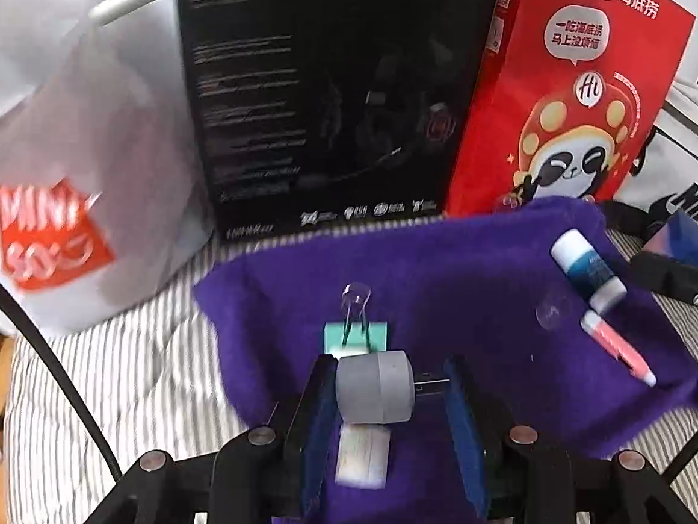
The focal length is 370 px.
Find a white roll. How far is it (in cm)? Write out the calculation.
Location: (374, 384)
Edge pixels: (336, 392), (413, 384)
Apparent span = sqrt((413 - 336)**2 + (392 - 384)**2) = 77 px
Physical span ~ 2.3 cm
Depth = focal length * physical span / apparent span = 370 * 2.3 / 77 = 11.1 cm
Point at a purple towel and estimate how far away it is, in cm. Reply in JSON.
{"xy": [455, 286], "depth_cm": 29.3}
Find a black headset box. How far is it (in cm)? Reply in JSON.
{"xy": [331, 68], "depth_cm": 21.1}
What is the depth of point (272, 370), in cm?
21.5
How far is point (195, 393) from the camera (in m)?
0.217
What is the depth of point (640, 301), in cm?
27.7
